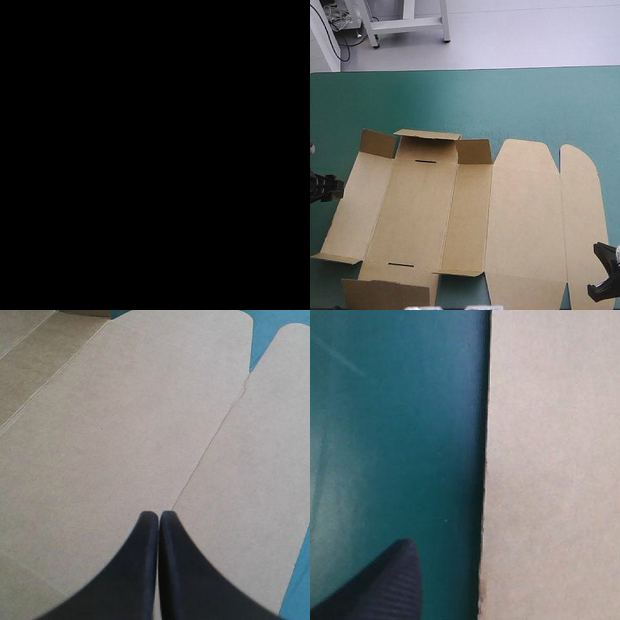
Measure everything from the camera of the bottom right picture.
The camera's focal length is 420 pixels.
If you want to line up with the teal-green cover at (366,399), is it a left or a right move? left
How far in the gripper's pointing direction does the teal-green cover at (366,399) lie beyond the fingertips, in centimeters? about 12.1 centimetres
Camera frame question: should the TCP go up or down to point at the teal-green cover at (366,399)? up
